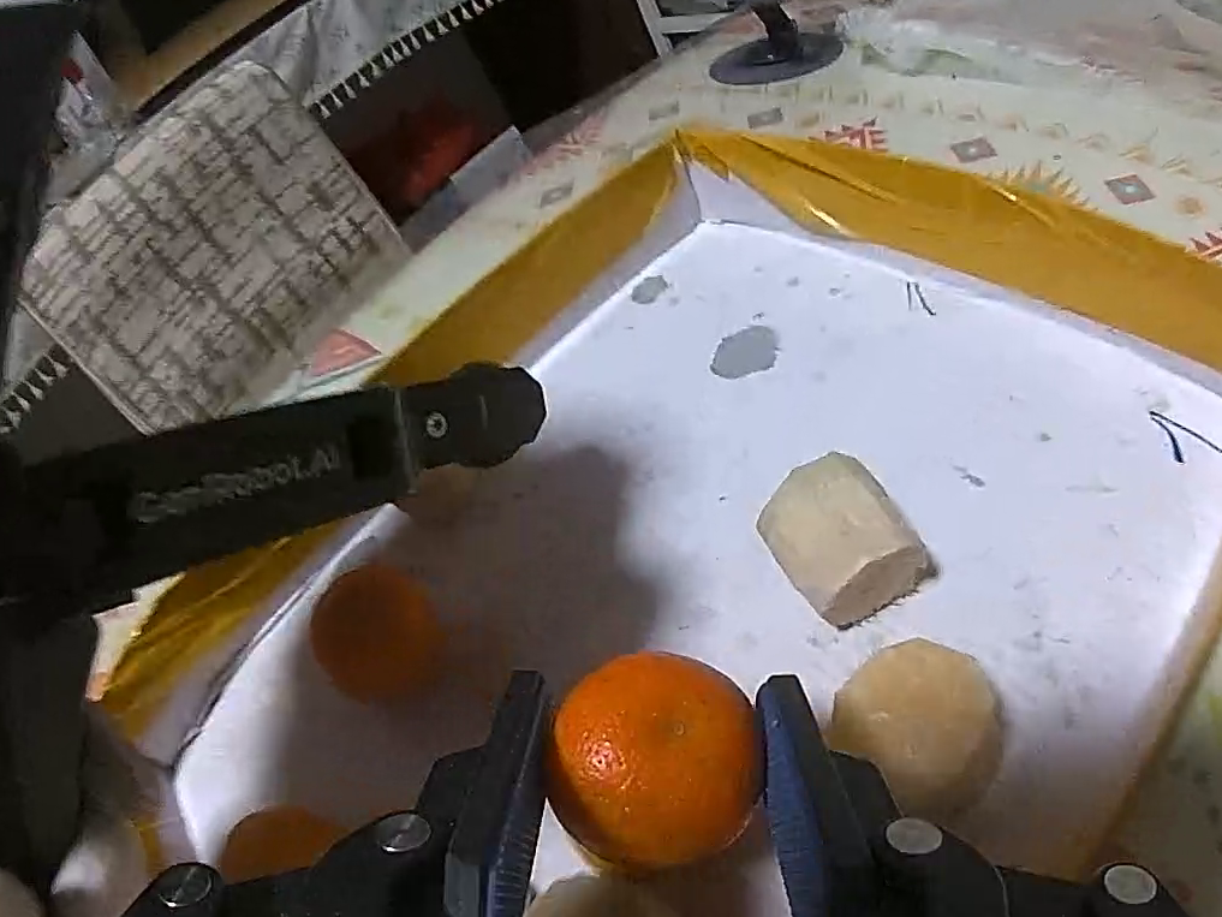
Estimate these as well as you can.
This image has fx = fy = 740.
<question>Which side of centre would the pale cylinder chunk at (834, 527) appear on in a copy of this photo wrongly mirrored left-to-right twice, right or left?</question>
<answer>right</answer>
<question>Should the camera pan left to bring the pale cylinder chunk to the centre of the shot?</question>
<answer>no</answer>
